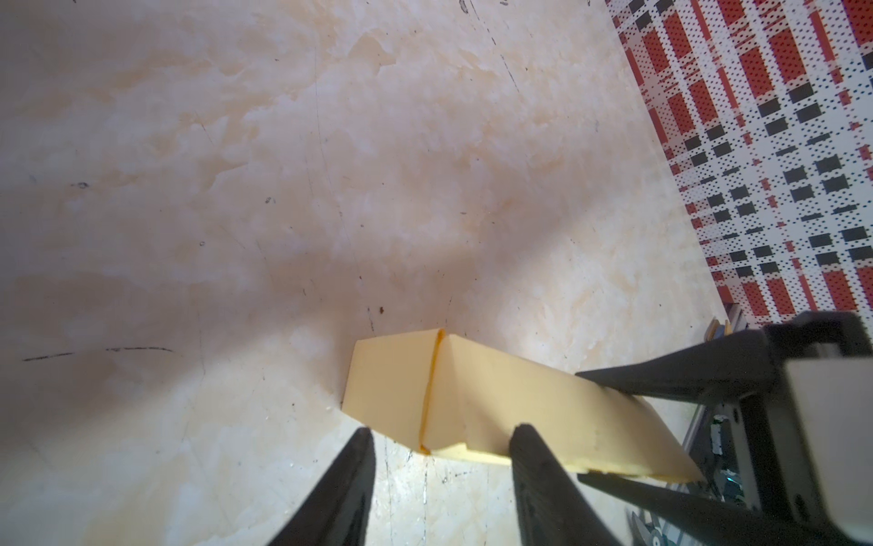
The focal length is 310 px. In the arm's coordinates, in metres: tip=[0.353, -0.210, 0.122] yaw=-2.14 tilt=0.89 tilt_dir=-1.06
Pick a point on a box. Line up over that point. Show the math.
Box: pixel (496, 397)
Going straight down, the gripper lands at: (432, 444)
Offset right in the image ≈ 0.023 m
Offset up in the image ≈ 0.012 m
Image right, in the arm's axes = (cos(yaw), sin(yaw)) = (cos(-2.14), sin(-2.14)) = (-0.539, -0.842)
Image up, in the arm's axes = (-sin(yaw), cos(yaw)) = (0.842, -0.539)
Move = offset right × image right + offset up × image up = 0.023 × (-0.539, -0.842) + 0.012 × (0.842, -0.539) = (-0.002, -0.026) m
New position = tip + move = (0.353, -0.210) + (-0.002, -0.026) = (0.351, -0.236) m
Length of the move = √((-0.002)² + (-0.026)²) = 0.026 m
Lined up before the move (within 0.02 m)? 0.026 ≥ 0.02, so no
